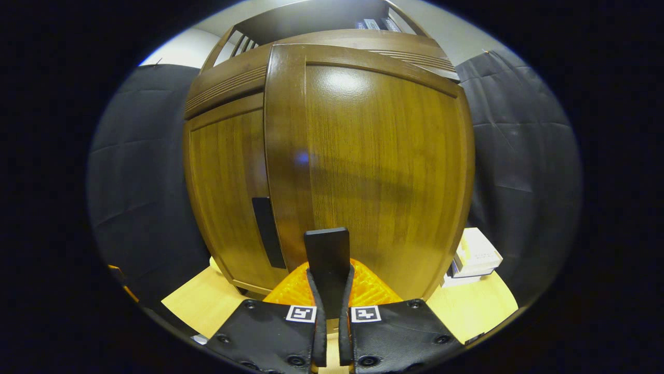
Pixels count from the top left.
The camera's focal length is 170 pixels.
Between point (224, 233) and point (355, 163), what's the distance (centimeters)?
31.3 cm or so.
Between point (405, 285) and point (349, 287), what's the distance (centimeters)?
25.3 cm or so.
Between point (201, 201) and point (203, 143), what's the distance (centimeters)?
13.9 cm or so.
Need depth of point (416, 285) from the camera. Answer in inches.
Depth: 9.8 in.
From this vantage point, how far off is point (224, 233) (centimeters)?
Looks like 28.9 cm.
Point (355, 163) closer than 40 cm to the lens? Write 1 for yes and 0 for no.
1
